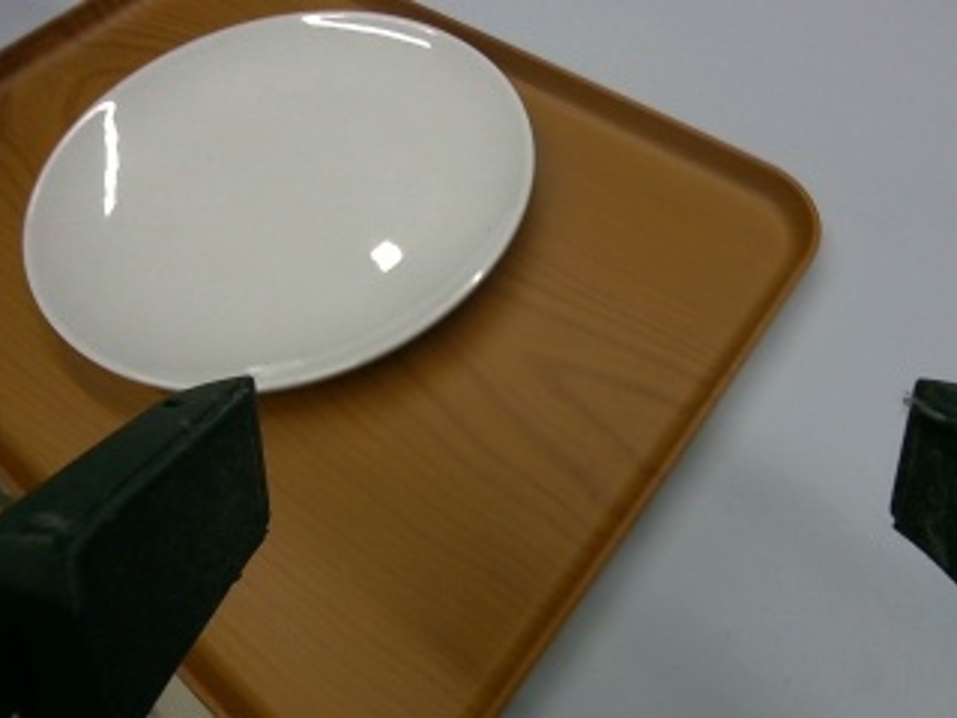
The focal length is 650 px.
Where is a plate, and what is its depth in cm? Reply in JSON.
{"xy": [279, 186], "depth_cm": 27.7}
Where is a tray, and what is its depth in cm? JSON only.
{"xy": [563, 405], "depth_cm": 22.6}
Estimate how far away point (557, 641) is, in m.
0.193
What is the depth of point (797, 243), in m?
0.252
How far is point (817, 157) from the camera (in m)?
0.278
